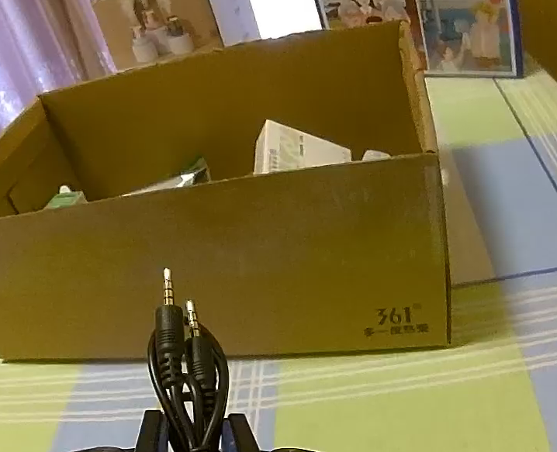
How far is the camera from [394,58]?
0.43 meters

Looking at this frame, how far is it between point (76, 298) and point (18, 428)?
0.10 meters

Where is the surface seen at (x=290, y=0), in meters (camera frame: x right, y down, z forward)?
(0.046, -0.594, 1.448)

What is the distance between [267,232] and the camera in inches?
11.48

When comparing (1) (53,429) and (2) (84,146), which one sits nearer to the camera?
(1) (53,429)

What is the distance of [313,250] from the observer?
29.4 centimetres

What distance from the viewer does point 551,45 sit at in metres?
0.72

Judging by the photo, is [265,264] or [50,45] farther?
[50,45]

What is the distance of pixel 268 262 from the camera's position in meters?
0.30

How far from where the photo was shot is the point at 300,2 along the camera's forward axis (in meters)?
1.46

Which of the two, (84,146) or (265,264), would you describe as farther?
(84,146)

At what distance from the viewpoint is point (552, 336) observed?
313 mm

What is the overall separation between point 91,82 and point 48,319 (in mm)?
227

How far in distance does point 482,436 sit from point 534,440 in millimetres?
28

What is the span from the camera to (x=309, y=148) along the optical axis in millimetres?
412

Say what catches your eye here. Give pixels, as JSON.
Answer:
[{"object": "bundled black audio cable", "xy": [192, 450]}]

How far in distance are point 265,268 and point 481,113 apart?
340 millimetres

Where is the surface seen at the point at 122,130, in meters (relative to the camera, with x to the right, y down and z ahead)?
(-0.138, -0.088, 0.506)
